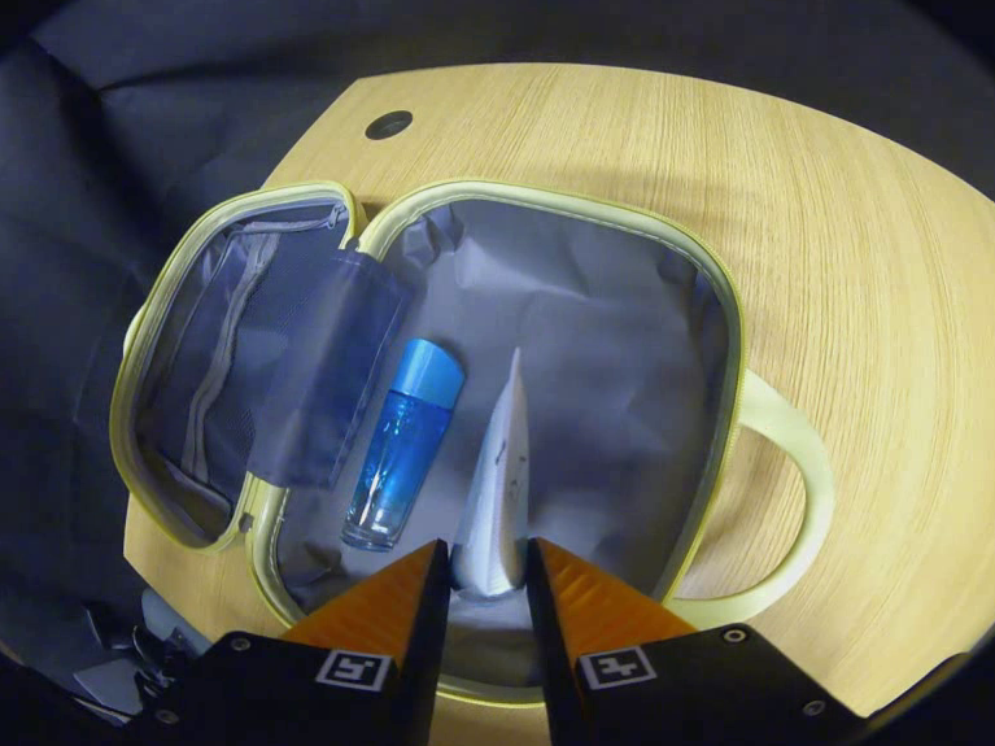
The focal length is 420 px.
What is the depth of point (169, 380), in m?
0.28
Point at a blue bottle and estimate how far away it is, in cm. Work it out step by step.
Position in the image: (405, 440)
Opposite edges: (372, 436), (433, 459)
Size in the image = √((433 − 372)² + (459 − 436)²) = 65 px
Physical size ≈ 3.7 cm
Distance = focal length × physical size / size in the image = 420 × 3.7 / 65 = 23.9 cm
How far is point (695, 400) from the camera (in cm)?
19.8
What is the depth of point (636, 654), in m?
0.06
